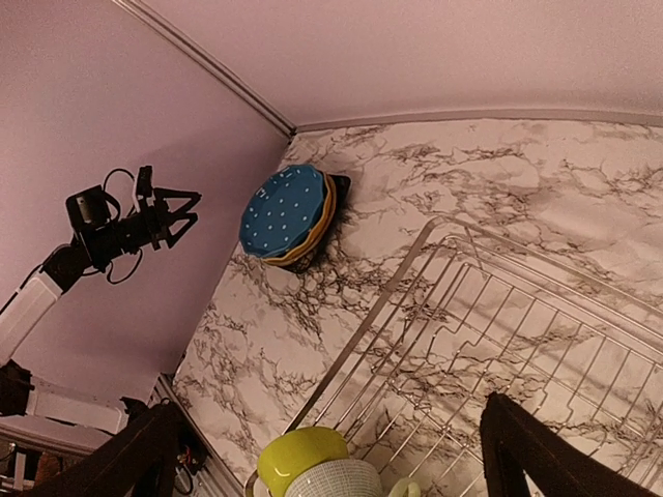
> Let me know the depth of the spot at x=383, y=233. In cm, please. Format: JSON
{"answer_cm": 54.4}
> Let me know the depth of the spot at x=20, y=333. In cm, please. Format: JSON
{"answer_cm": 41.3}
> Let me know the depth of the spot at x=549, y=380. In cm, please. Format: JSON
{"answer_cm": 30.2}
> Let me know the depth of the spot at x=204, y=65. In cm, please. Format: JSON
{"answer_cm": 75.6}
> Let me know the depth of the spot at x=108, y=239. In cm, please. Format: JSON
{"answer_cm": 50.9}
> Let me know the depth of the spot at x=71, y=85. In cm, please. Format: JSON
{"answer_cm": 57.9}
